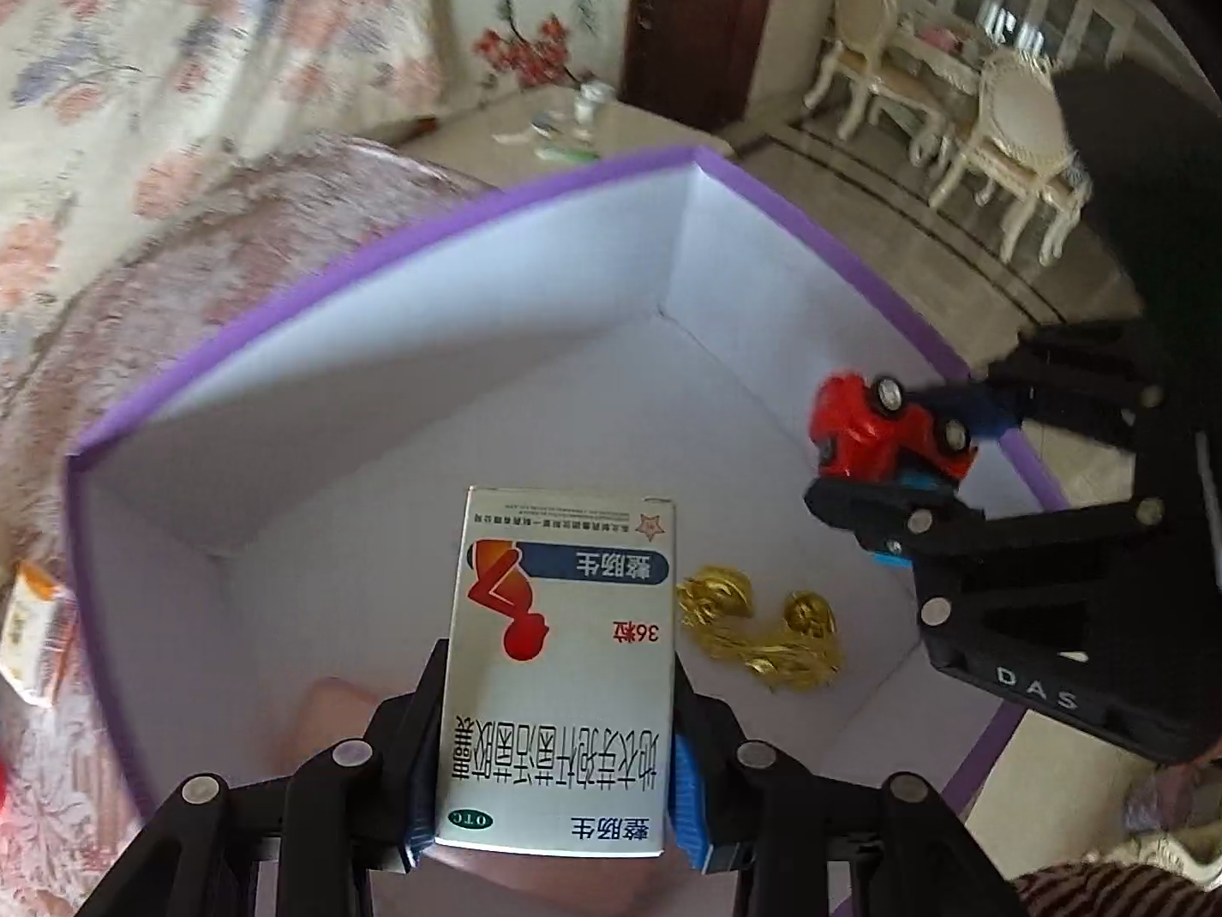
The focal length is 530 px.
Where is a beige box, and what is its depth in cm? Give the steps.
Pixel: (557, 712)
Opposite edges: (447, 665), (672, 681)
Span in pixels = √((672 − 447)² + (681 − 665)²) = 226 px
True span ≈ 3.9 cm
Depth = focal length × true span ÷ span in pixels = 530 × 3.9 ÷ 226 = 9.1 cm
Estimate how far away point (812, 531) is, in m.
0.242
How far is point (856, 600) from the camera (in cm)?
22.8
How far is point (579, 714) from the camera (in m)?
0.085
